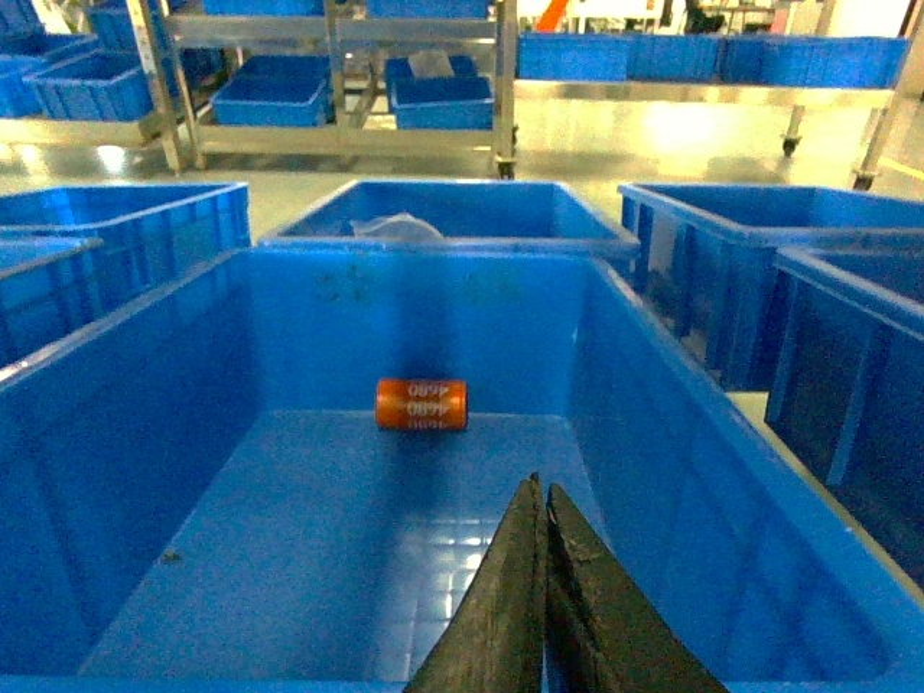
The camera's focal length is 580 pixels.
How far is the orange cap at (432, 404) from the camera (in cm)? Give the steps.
Real span ≈ 7.9 cm
Edges: (376, 404), (467, 404)
Span in pixels = 467 - 376 = 91 px
Distance from the camera = focal length × real span / span in pixels = 580 × 7.9 / 91 = 50.4 cm
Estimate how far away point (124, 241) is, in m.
0.612
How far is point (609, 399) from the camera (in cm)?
41.2
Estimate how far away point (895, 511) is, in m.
0.393
